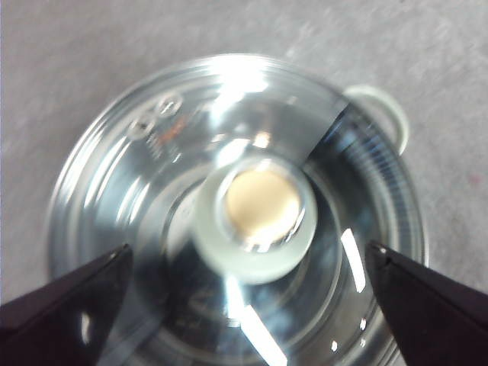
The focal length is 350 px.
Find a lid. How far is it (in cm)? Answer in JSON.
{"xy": [246, 183], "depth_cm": 17.9}
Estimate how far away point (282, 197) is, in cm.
17.8
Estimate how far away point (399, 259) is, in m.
0.111
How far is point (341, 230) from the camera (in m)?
0.294
